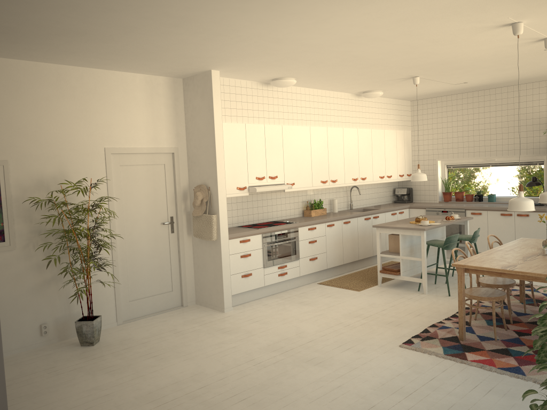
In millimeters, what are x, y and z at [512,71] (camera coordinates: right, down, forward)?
(3298, -1798, 6536)

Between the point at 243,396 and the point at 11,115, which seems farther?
the point at 11,115

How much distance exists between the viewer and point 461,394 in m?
3.46

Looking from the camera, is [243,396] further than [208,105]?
No

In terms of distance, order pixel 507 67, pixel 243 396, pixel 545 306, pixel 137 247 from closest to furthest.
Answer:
pixel 545 306, pixel 243 396, pixel 137 247, pixel 507 67

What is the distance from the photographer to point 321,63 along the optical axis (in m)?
5.50

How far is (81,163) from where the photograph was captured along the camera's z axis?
202 inches

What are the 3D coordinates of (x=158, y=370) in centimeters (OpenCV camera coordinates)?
(-100, 147, 412)

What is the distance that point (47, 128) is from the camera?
4.87m

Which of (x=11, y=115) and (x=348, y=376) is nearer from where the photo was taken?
(x=348, y=376)

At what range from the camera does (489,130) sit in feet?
26.7

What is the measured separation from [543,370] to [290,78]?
481 cm

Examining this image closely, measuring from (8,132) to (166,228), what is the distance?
2063 millimetres

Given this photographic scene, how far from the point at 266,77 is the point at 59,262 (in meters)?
3.36

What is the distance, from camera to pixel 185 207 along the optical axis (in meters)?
6.04

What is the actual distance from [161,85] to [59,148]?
1470mm

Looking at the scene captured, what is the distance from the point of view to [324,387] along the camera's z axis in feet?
12.0

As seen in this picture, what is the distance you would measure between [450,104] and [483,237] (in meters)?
2.50

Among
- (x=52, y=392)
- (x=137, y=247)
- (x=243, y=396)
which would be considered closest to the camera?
(x=243, y=396)

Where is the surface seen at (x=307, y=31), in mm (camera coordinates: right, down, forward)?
(303, -1497, 4163)

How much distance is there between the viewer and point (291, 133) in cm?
688

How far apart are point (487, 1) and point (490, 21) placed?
580mm

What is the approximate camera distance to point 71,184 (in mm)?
4602
